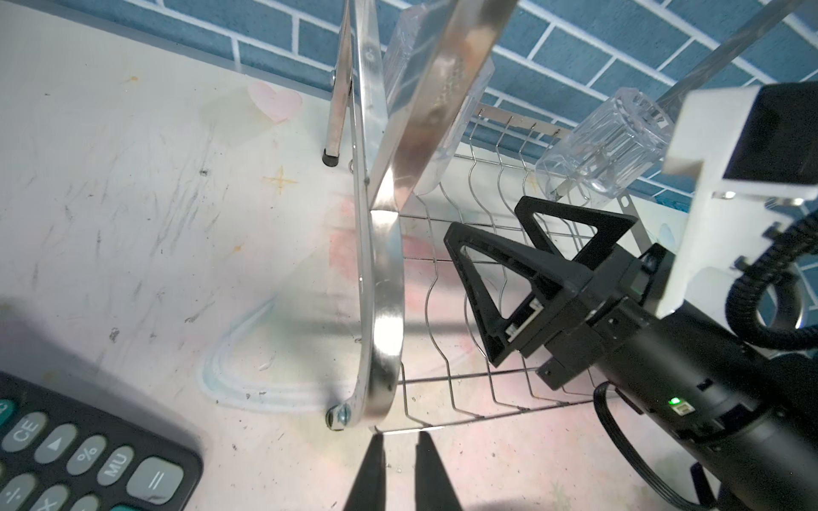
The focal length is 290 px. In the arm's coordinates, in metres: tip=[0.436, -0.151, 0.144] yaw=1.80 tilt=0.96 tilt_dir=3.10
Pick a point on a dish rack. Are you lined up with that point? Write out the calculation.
Dish rack: at (467, 386)
Where the gripper would land if lowered straight down: (328, 435)
Gap right in the image ≈ 0.118 m
Gap up in the image ≈ 0.035 m
Image right, in the arm's axes = (cos(yaw), sin(yaw)) = (cos(1.80), sin(1.80)) = (-0.227, 0.974)
Image up, in the arm's axes = (-sin(yaw), cos(yaw)) = (-0.974, -0.227)
Move = gap right × image right + gap up × image up = 0.118 × (-0.227, 0.974) + 0.035 × (-0.974, -0.227) = (-0.061, 0.107) m
New position = tip + move = (0.436, -0.151) + (-0.061, 0.107) = (0.375, -0.044) m
Distance to move = √((-0.061)² + 0.107²) = 0.123 m
Lined up (within 0.02 m)? 0.123 ≥ 0.02, so no
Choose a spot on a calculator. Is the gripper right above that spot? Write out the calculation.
Calculator: at (81, 460)
Where the gripper would land if lowered straight down: (328, 435)
Gap right in the image ≈ -0.128 m
Gap up in the image ≈ -0.009 m
Image right, in the arm's axes = (cos(yaw), sin(yaw)) = (cos(1.80), sin(1.80)) = (-0.227, 0.974)
Image up, in the arm's axes = (-sin(yaw), cos(yaw)) = (-0.974, -0.227)
Move = gap right × image right + gap up × image up = -0.128 × (-0.227, 0.974) + (-0.009) × (-0.974, -0.227) = (0.038, -0.123) m
New position = tip + move = (0.436, -0.151) + (0.038, -0.123) = (0.474, -0.274) m
Distance to move = √(0.038² + (-0.123)²) = 0.129 m
Lined up (within 0.02 m)? 0.129 ≥ 0.02, so no
